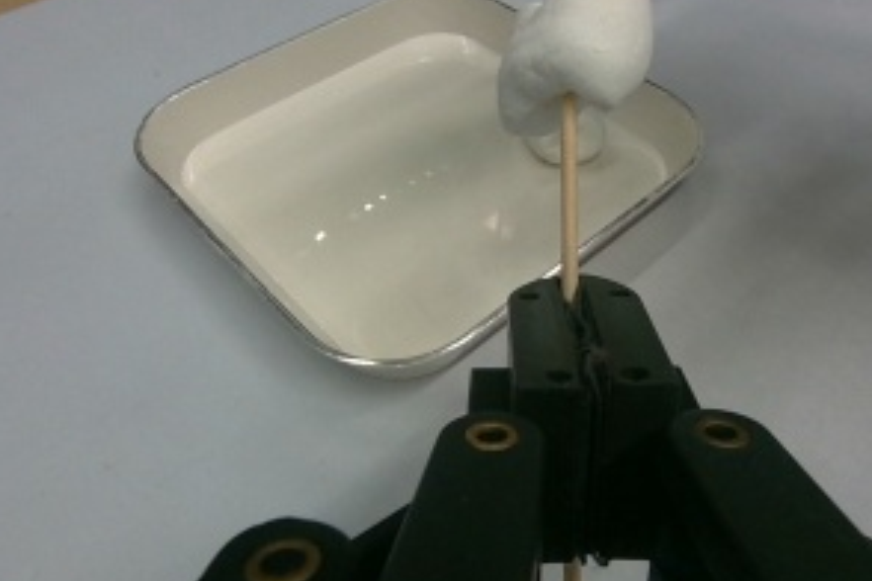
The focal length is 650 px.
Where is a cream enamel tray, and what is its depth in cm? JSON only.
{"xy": [333, 155], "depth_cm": 23.4}
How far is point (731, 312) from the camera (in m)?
0.194
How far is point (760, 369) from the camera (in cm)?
18.3
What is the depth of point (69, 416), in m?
0.174
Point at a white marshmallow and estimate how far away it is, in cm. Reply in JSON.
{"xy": [579, 51], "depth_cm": 11.4}
